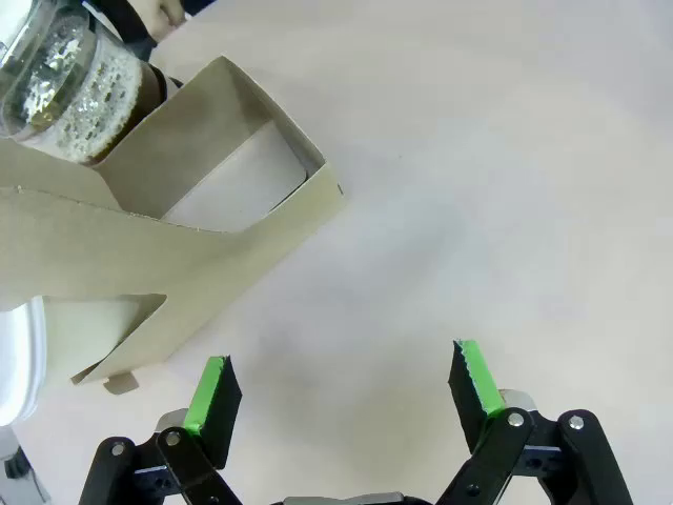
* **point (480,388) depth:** 10.8 centimeters
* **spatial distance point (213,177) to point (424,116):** 15.5 centimeters
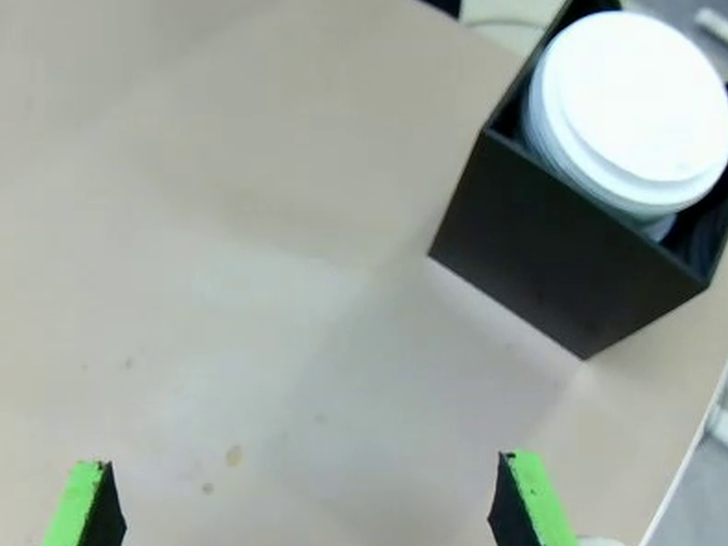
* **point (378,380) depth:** 36.2 centimeters
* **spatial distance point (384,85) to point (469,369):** 18.6 centimeters
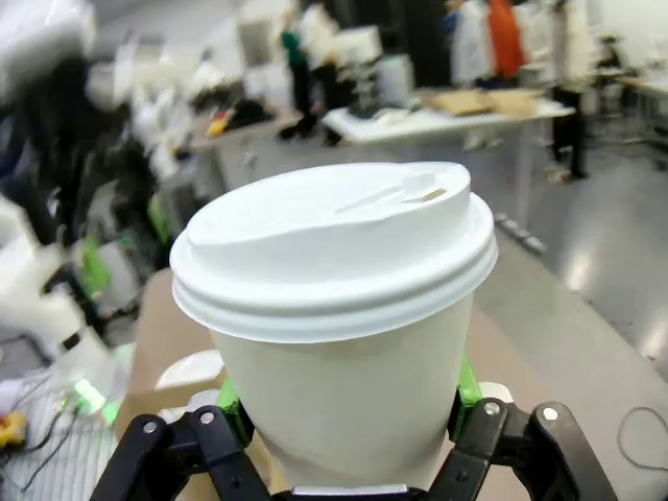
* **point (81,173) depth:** 23.3 centimeters
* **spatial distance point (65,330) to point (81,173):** 54.1 centimeters
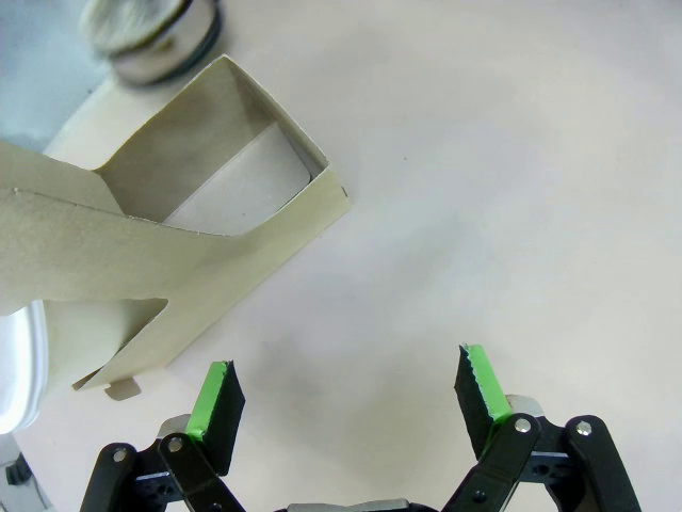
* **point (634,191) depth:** 21.8 centimeters
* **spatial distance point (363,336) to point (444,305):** 5.4 centimeters
